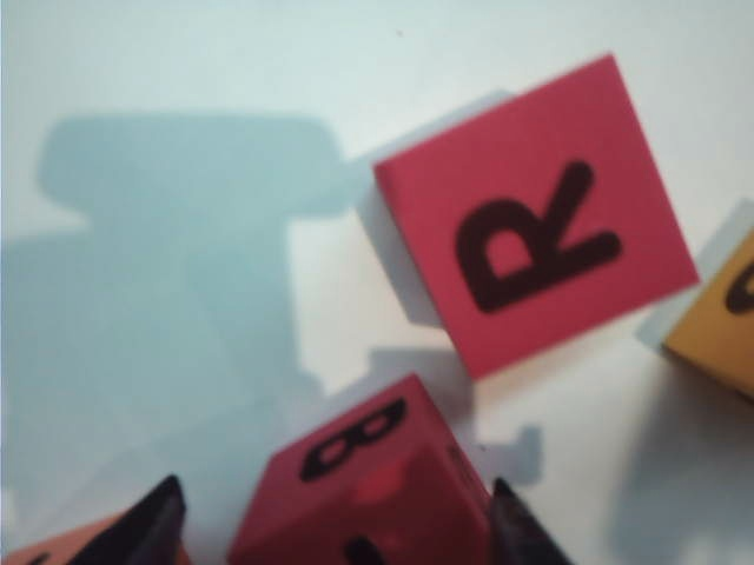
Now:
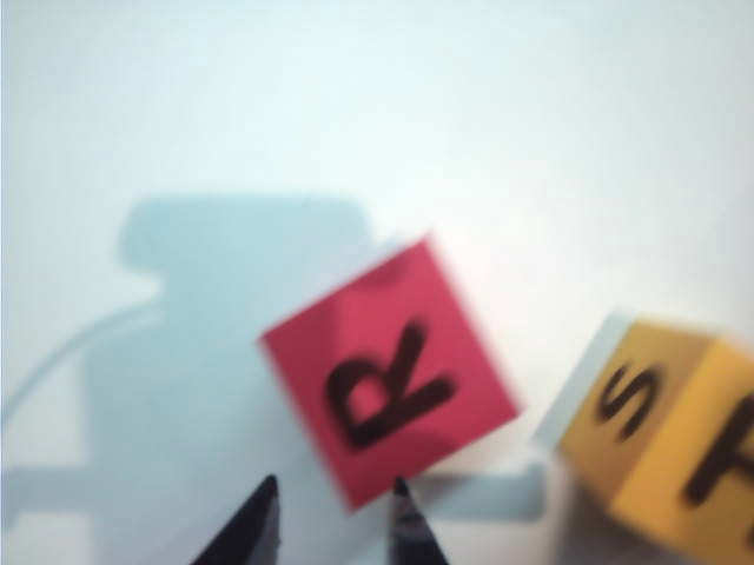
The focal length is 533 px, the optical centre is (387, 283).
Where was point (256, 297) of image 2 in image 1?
[320, 151]
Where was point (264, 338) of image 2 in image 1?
[380, 168]
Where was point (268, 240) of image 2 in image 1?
[340, 80]
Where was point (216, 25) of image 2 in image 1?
out of view
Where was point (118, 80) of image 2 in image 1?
out of view
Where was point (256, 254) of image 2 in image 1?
[324, 97]
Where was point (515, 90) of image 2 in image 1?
out of view
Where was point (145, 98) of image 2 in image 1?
out of view
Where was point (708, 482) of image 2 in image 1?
out of view
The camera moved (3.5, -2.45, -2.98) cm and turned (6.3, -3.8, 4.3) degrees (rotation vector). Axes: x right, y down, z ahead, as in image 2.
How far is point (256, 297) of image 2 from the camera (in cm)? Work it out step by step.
In image 1: (320, 151)
Lens distortion: small
Corrected for the turn = (320, 151) rotated by (-6.3, 3.8, -4.3) degrees = (349, 216)
Disparity in x = 349 − 256 = 93 px
Pixels from centre = 349 − 387 = -38 px
Depth = (focal length × move right − pixels from centre × move ahead) / disparity = (533 × 3.5 − (-38) × (-2.98)) / 93 = (1865.5 − 113.24) / 93 = 1752.26 / 93 = 18.8 cm
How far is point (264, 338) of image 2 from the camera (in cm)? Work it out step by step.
In image 1: (380, 168)
Lens distortion: small
Corrected for the turn = (380, 168) rotated by (-6.3, 3.8, -4.3) degrees = (409, 228)
Disparity in x = 409 − 264 = 145 px
Pixels from centre = 409 − 387 = 22 px
Depth = (focal length × move right − pixels from centre × move ahead) / disparity = (533 × 3.5 − 22 × (-2.98)) / 145 = (1865.5 − (-65.56)) / 145 = 1931.06 / 145 = 13.3 cm
